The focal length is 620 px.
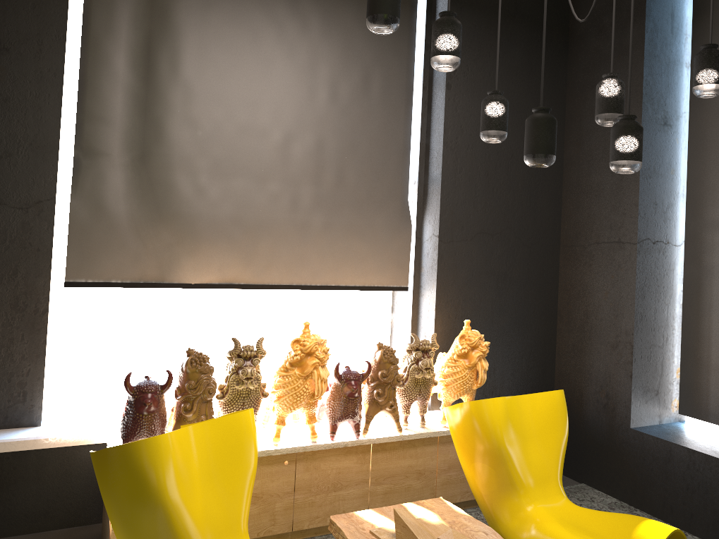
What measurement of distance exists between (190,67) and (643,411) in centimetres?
363

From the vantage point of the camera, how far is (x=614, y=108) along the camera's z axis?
2.74 m

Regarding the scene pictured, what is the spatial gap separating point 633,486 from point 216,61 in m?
3.75

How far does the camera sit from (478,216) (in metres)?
4.35

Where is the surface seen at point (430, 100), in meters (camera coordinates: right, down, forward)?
(0.50, -1.19, 4.33)

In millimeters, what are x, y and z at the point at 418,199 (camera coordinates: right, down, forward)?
(413, -495, 4375)

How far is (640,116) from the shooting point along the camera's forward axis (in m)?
4.09

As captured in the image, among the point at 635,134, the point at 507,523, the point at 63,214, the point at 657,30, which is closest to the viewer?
the point at 635,134

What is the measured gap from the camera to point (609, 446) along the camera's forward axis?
4311mm

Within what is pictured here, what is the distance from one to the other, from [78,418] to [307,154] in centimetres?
204

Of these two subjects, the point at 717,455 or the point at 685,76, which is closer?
the point at 717,455

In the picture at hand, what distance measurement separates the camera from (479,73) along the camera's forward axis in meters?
4.29

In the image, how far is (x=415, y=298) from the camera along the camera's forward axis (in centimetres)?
441

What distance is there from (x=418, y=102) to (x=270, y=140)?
117 centimetres

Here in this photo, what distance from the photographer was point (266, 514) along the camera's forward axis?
335 cm

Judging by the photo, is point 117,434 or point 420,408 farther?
point 420,408

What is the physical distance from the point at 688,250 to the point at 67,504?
414cm

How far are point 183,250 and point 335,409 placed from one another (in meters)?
1.26

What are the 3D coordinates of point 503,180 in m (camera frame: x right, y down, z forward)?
(1.03, -0.64, 4.44)

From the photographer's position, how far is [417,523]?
280cm

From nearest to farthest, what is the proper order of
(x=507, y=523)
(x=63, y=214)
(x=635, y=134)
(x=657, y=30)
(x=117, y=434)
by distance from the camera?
1. (x=635, y=134)
2. (x=507, y=523)
3. (x=117, y=434)
4. (x=63, y=214)
5. (x=657, y=30)

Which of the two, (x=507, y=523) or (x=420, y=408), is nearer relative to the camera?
(x=507, y=523)

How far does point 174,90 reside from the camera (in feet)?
11.6
